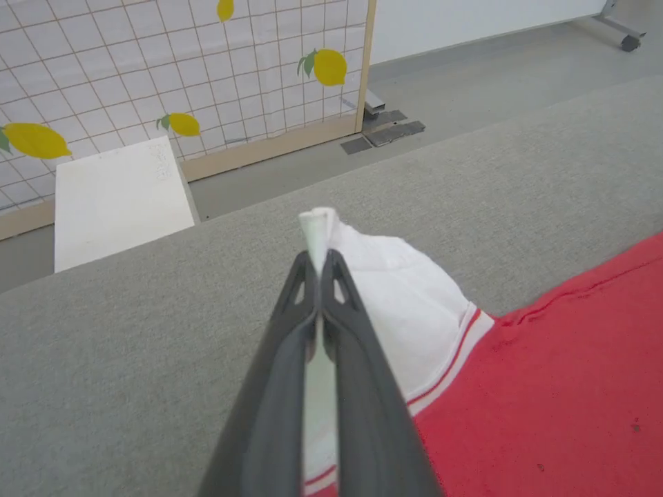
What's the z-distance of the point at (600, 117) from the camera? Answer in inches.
15 in
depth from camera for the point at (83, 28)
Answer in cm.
42 cm
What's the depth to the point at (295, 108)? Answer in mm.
690 mm
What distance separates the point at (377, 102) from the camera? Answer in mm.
815 mm
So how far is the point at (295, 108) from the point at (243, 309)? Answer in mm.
576 mm
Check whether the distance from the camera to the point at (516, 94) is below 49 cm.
no
